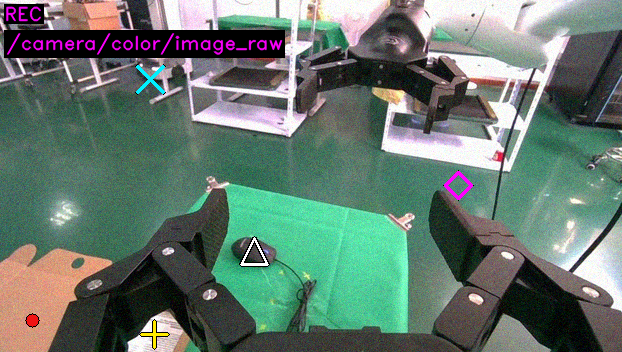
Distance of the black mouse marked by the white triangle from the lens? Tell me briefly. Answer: Looks like 71 cm.
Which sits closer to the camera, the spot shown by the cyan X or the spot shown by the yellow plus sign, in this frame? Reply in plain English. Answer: Should be the spot shown by the yellow plus sign.
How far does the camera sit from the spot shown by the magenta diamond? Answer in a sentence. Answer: I'd say 216 cm.
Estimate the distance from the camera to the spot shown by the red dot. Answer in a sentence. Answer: The camera is 59 cm from the spot shown by the red dot.
